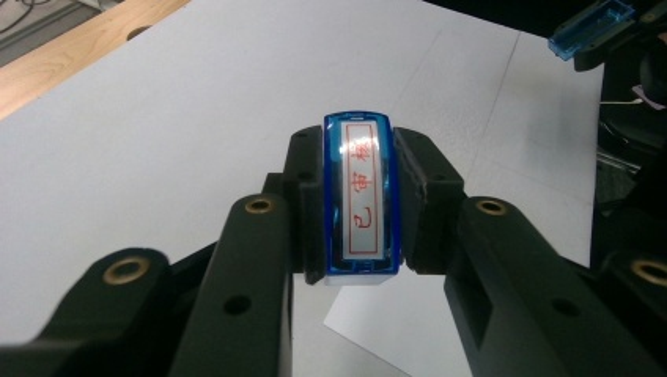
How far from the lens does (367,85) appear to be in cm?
36.7

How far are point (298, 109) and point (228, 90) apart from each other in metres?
0.07

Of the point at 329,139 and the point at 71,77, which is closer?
the point at 329,139

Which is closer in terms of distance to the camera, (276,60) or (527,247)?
(527,247)

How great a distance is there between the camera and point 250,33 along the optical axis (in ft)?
1.33

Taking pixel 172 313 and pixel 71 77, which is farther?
pixel 71 77

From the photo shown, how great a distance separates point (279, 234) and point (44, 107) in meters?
0.37

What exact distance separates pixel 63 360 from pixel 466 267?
74mm

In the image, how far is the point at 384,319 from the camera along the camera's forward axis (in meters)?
0.23

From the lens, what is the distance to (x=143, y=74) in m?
0.35

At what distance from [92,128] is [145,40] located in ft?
0.46

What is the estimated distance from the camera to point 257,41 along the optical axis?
397mm

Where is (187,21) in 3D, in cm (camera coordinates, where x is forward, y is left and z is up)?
(41.2, 17.7, 20.4)

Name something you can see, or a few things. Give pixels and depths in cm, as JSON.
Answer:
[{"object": "blue stamp", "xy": [359, 198], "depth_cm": 10.2}]

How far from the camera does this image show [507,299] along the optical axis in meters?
0.06

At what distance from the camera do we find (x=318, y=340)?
22.1 centimetres

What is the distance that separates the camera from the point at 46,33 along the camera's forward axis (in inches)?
50.88

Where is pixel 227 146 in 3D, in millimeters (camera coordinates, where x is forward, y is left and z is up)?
(306, 95, 38)
